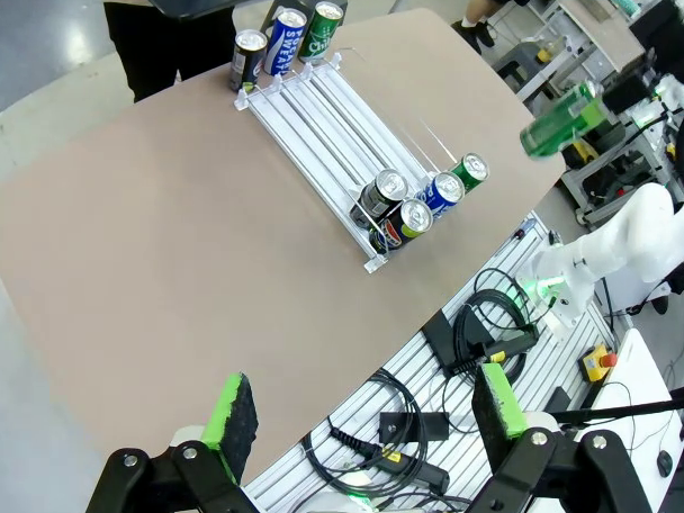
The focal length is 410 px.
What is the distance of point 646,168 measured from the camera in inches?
83.24

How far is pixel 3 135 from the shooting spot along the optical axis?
1.283m

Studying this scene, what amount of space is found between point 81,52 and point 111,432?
1909mm

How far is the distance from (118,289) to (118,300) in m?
0.016

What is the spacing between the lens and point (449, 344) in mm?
821

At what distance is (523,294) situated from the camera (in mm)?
948

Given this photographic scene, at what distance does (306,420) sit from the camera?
549 millimetres

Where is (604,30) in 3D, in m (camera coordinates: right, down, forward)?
(1.449, -1.248, 1.669)

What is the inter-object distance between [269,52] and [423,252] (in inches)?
18.02

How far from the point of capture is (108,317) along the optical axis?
49.9 centimetres

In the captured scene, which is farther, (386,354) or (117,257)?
(386,354)

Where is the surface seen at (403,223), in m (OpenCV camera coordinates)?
(0.086, -0.047, 0.566)

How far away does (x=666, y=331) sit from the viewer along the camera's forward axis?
7.738ft

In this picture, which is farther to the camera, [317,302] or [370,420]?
[370,420]

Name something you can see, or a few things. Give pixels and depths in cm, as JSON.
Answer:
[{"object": "lifted green can", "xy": [563, 124], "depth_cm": 41.5}]

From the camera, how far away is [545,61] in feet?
6.678

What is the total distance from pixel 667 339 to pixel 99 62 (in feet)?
13.152

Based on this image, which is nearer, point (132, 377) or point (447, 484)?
point (132, 377)
